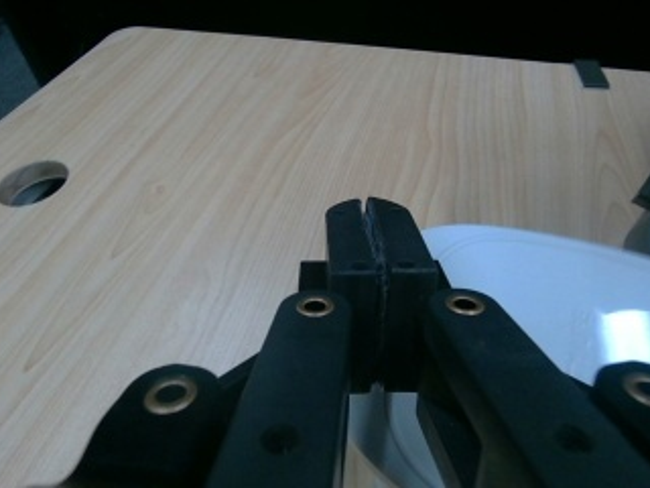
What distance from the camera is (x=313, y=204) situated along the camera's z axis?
290 millimetres

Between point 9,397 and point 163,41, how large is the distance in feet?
1.211

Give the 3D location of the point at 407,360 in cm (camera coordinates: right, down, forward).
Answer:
(1.6, 2.2, 8.4)

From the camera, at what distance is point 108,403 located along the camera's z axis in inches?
8.23

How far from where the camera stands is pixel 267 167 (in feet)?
1.036

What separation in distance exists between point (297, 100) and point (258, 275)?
7.17 inches

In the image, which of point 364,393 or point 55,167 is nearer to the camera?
point 364,393

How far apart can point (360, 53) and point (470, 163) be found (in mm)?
181

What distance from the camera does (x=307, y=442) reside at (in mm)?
50

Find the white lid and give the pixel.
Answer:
[614,314]

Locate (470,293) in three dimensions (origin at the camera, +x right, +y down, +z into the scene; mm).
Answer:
(26, 9, 78)

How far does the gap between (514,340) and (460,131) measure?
0.986 ft

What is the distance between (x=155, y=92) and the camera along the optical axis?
38.7 cm

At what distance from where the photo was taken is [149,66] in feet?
1.373

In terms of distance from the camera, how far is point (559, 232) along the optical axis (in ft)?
0.873

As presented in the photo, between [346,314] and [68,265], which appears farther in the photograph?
[68,265]

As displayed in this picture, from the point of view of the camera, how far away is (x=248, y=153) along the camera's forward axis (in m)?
0.327

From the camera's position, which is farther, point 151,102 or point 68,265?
point 151,102
